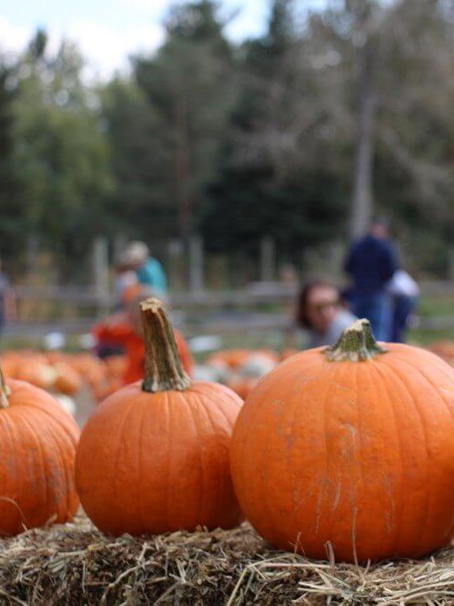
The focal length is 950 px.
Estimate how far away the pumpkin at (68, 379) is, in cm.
814.1
